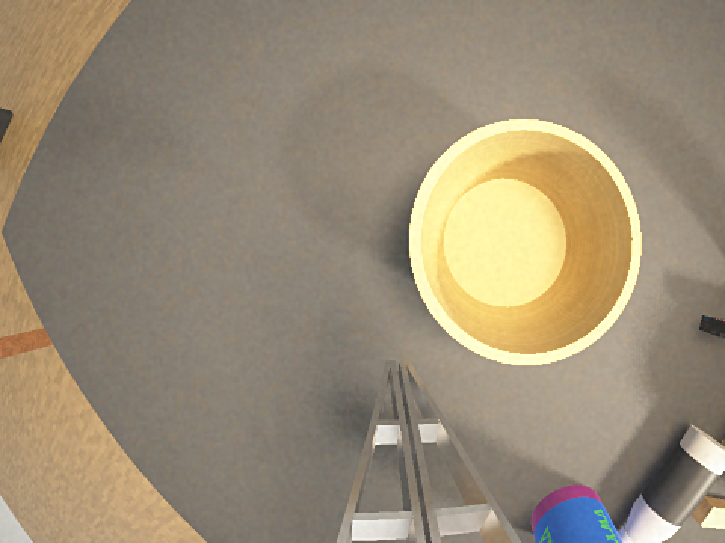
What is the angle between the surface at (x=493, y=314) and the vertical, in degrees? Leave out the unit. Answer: 16
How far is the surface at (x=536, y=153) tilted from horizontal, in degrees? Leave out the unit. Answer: 84
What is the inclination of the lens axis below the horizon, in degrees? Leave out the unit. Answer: 78
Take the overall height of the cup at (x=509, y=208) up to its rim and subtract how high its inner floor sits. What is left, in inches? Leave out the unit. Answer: 2.5
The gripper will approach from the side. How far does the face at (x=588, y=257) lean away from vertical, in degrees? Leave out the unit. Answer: 12
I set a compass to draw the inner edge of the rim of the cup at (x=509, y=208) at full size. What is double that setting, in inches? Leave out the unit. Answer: 3.5
